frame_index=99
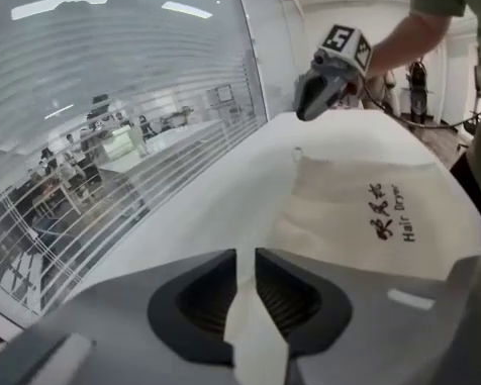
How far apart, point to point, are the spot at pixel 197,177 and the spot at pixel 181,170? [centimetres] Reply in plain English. The estimated distance from the spot at pixel 181,170 to the spot at pixel 197,177 is 4.8 cm.
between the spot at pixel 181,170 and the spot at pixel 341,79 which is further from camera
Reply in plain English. Of the spot at pixel 181,170 and the spot at pixel 341,79, the one sitting further away is the spot at pixel 181,170.
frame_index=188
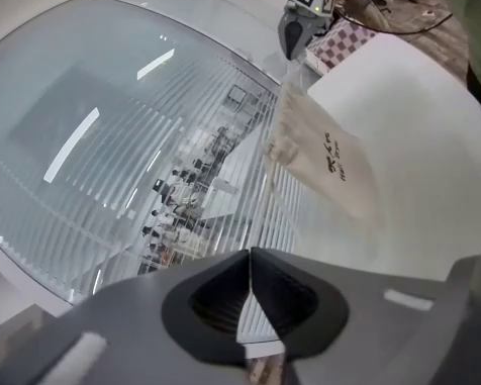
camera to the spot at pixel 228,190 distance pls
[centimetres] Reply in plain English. The camera depth at the spot at pixel 228,190 is 45.1 cm.
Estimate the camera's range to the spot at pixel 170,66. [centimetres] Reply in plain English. From the lens, the spot at pixel 170,66 is about 42.1 cm away.
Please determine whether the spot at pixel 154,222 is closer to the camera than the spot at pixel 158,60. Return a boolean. true
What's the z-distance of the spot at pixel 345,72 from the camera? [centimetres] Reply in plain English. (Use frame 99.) The spot at pixel 345,72 appears at a camera distance of 18.2 cm.
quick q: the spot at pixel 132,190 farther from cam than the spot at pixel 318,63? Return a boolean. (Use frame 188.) false
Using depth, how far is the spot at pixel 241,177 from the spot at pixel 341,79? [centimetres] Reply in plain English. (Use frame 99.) The distance of the spot at pixel 241,177 from the spot at pixel 341,79 is about 28.0 cm.
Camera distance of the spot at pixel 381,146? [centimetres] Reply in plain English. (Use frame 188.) From the lens, the spot at pixel 381,146 is about 32.0 cm away.
